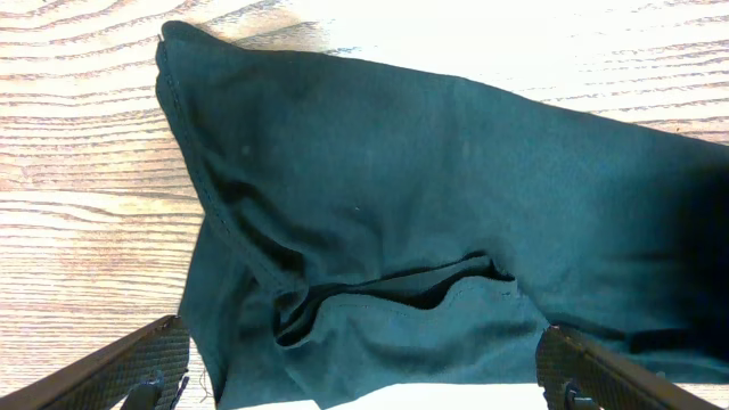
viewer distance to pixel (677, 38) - 20 cm
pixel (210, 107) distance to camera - 18 cm
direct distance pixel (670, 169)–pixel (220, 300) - 27 cm
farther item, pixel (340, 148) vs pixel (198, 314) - Pixel (198, 314)
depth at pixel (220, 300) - 22 cm
